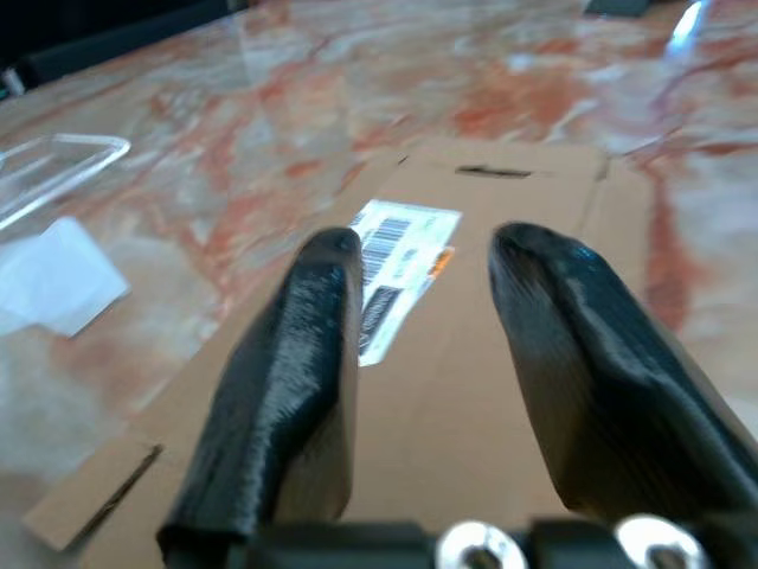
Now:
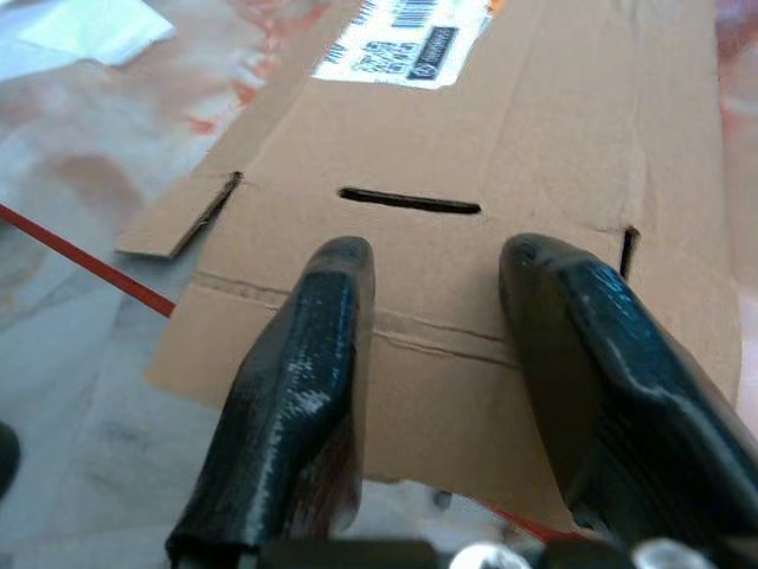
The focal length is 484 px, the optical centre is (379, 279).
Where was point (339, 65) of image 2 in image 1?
hidden
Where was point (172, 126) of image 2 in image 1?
[115, 428]
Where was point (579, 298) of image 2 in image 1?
on the gripper
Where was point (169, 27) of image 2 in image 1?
[125, 285]
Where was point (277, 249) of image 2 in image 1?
out of view
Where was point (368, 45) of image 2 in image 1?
hidden
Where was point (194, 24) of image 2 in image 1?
[150, 279]
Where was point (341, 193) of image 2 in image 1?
hidden
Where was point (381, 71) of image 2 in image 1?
hidden
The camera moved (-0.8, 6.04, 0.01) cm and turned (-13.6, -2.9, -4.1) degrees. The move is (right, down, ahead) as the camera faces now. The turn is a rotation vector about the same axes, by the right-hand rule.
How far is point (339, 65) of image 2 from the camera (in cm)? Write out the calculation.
In image 1: hidden, so can't triangulate
Depth ≈ 18.0 cm
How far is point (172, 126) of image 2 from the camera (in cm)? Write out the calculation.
In image 1: (115, 428)
Lens distortion: small
Corrected for the turn = (115, 428) rotated by (13.6, 2.9, 4.1) degrees = (150, 290)
Parallax in y = 290 − 126 = 164 px
Pixels from centre = 290 − 279 = 11 px
Depth = (focal length × move down − pixels from centre × move ahead) / parallax = (484 × 6.04 − 11 × 0.01) / 164 = (2923.36 − 0.11) / 164 = 2923.25 / 164 = 17.8 cm
